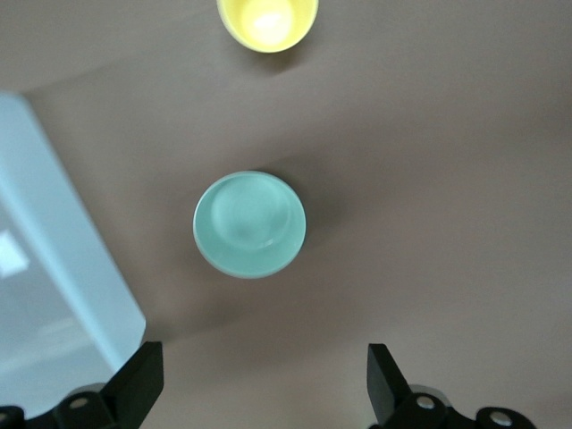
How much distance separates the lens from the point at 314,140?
0.397 meters

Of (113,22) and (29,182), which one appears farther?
(113,22)

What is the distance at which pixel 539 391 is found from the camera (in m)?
0.553

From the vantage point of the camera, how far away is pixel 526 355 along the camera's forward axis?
52.4 centimetres

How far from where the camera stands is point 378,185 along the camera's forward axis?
420 millimetres

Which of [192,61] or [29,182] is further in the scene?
[192,61]

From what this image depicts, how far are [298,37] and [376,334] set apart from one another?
397mm

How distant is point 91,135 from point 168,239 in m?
0.145

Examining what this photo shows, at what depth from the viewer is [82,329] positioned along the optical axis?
1.520 feet

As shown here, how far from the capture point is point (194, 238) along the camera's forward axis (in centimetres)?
38.8

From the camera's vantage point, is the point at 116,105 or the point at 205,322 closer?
the point at 116,105

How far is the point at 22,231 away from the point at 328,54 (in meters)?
0.405

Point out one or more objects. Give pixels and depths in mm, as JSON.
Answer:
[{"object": "bowl", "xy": [249, 222], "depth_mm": 417}]

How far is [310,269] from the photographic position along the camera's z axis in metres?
0.454

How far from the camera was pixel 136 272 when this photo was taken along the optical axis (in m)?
0.439

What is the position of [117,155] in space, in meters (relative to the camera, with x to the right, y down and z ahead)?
(-0.192, -0.070, 0.387)

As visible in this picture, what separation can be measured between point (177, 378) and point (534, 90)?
1.948 feet

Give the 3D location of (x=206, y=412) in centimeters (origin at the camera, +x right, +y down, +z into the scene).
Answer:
(-12.8, 29.9, 53.0)
